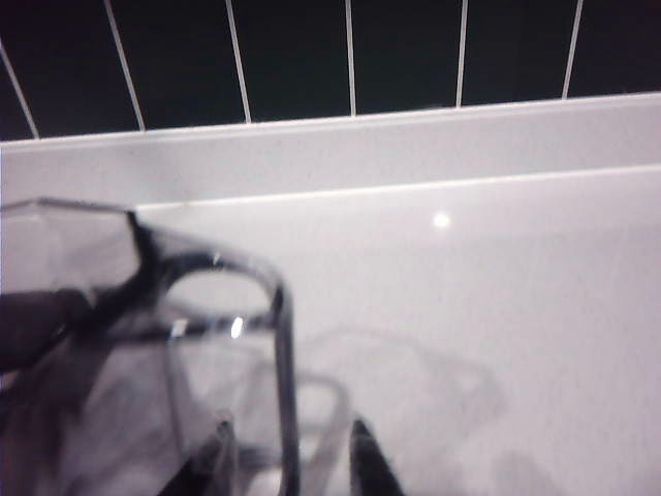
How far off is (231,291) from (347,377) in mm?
93

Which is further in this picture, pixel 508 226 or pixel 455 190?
pixel 455 190

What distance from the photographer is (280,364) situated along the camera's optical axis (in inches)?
8.27

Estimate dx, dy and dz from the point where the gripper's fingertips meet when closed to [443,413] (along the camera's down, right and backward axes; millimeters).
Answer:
(27, 50, -86)

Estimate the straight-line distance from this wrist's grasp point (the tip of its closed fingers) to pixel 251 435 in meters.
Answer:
0.092

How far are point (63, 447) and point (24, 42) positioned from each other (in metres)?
0.275

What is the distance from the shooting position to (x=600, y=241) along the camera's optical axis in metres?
0.285

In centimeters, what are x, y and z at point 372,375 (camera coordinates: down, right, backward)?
(5.5, 1.5, -20.1)

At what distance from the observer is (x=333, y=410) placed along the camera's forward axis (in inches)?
7.33

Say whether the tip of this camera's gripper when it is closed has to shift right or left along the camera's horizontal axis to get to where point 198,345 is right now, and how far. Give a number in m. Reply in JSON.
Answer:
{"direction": "left", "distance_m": 0.056}

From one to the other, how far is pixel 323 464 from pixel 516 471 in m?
0.066

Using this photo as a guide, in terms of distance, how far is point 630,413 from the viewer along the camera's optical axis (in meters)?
0.177

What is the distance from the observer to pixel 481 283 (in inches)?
10.03

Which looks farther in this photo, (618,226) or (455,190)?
(455,190)

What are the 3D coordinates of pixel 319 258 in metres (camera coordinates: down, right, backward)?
(0.008, -0.010, -0.286)

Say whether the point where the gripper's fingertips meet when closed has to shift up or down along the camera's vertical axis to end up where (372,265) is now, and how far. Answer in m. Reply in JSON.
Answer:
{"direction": "up", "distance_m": 0.026}

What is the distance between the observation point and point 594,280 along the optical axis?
251mm

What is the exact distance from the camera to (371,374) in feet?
0.662

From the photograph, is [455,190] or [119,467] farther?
[455,190]

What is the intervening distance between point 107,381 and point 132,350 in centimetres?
2.0

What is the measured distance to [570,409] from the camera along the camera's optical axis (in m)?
0.180

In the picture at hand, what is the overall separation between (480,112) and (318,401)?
9.83 inches

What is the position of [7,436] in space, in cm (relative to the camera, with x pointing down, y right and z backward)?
(7.2, -12.5, -17.8)

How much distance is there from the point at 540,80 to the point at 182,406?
0.318 metres

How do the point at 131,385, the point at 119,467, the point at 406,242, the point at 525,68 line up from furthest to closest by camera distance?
the point at 525,68 > the point at 406,242 > the point at 131,385 > the point at 119,467

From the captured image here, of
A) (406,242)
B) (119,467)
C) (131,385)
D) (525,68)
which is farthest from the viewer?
(525,68)

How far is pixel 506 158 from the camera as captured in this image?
1.169 ft
